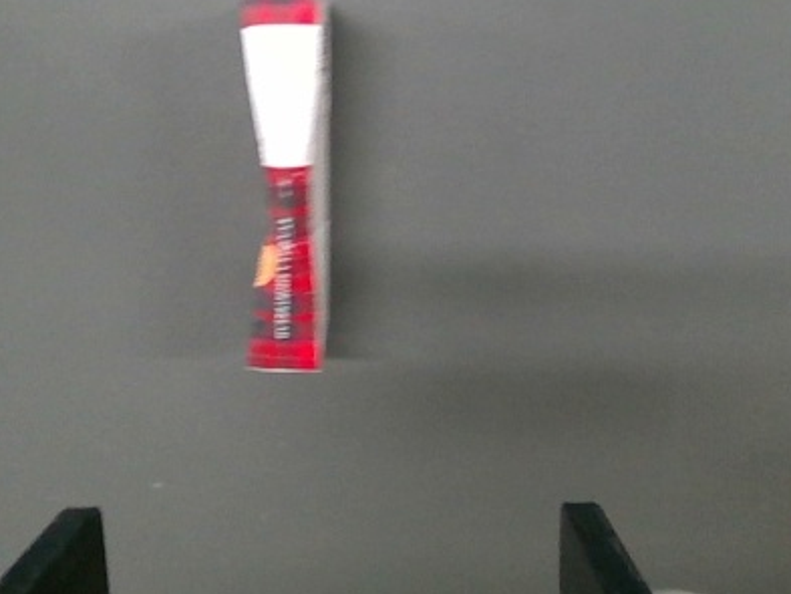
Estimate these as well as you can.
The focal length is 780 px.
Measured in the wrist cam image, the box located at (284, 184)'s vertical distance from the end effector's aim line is 5.1 centimeters up.
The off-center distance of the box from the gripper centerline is 4.0 centimeters left.
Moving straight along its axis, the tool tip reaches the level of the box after 27.0 centimeters.
